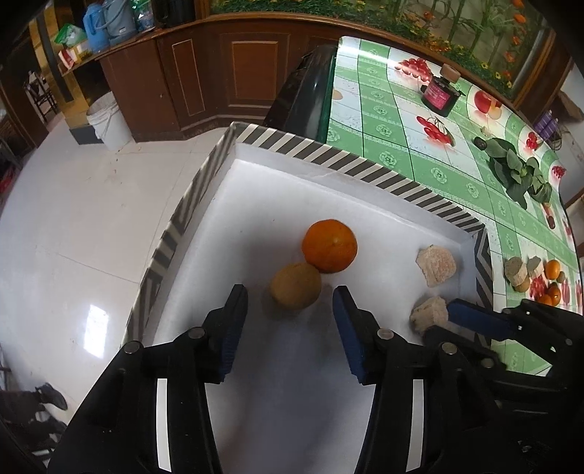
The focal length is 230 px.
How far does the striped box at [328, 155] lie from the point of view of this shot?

144 mm

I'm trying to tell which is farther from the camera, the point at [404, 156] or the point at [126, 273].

the point at [126, 273]

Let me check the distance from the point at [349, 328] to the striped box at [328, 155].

110 mm

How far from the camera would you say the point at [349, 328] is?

88 mm

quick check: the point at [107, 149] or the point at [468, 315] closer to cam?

the point at [468, 315]

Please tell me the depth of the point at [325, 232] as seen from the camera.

124 mm

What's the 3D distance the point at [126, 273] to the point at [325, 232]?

1087 mm

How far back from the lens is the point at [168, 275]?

112 mm

